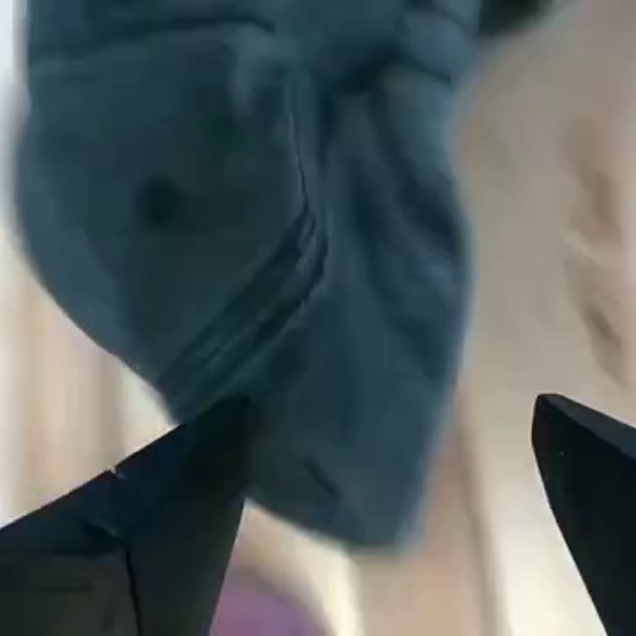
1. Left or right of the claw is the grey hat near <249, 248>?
left
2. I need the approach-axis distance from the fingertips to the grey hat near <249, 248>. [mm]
27 millimetres
